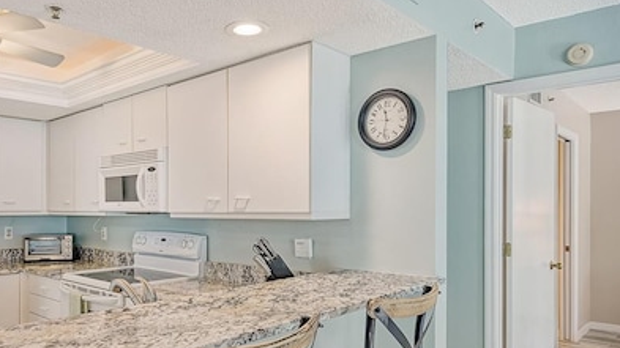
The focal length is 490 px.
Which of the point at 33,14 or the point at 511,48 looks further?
the point at 511,48

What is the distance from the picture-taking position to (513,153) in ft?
10.6

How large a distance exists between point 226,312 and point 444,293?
4.23ft

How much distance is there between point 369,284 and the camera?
2040 millimetres

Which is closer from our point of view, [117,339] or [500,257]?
[117,339]

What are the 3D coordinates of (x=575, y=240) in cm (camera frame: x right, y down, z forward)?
(260, 68, 531)

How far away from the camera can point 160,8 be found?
1.80 m

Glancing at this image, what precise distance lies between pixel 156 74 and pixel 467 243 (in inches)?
86.1

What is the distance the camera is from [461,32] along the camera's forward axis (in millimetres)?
2531

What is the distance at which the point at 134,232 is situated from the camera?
3.70 metres

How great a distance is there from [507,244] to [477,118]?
802 millimetres

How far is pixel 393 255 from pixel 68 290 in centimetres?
218

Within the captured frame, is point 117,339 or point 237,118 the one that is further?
point 237,118

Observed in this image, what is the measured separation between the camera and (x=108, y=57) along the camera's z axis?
320 cm

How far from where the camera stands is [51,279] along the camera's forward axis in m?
3.32

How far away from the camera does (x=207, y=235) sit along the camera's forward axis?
10.6 ft

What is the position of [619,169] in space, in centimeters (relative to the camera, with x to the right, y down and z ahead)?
(318, -3, 570)

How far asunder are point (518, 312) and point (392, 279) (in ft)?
4.98

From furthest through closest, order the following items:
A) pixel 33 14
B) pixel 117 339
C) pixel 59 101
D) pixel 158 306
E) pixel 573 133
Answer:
pixel 573 133
pixel 59 101
pixel 33 14
pixel 158 306
pixel 117 339

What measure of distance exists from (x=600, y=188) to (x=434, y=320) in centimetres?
439

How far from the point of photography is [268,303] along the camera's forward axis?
5.19 ft

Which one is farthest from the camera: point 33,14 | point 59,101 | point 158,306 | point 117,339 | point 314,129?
point 59,101

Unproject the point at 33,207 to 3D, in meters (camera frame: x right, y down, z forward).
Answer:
(-2.36, 0.28, 3.84)
